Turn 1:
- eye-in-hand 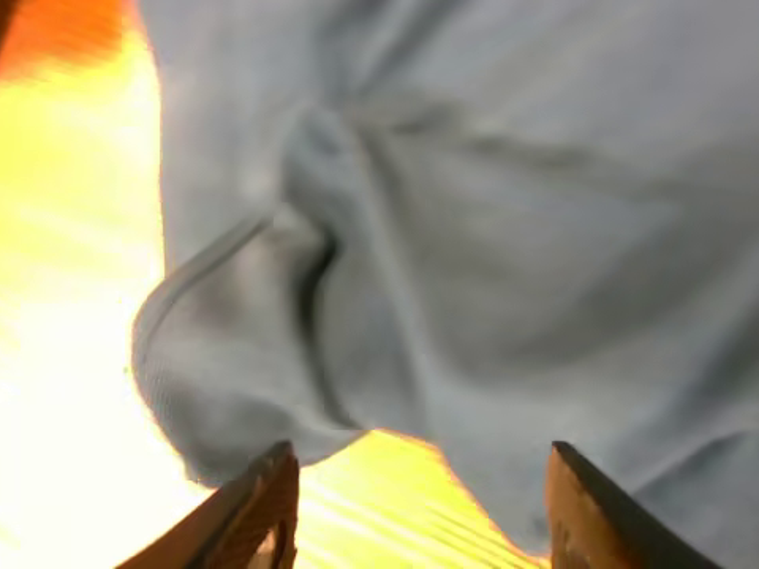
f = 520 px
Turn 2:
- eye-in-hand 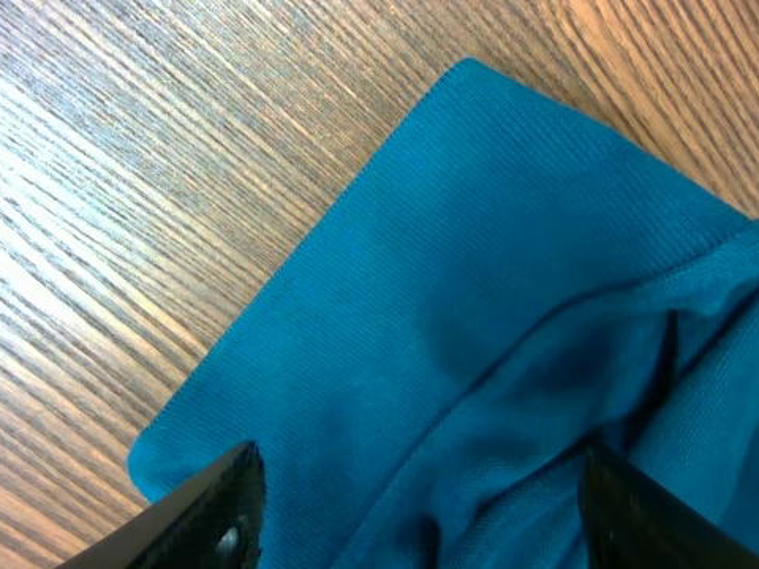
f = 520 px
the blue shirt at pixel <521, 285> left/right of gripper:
right
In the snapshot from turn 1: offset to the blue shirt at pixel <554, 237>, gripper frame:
1.9 inches to the right, 0.2 inches up, 4.3 inches forward
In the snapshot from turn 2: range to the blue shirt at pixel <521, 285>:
5.5 inches
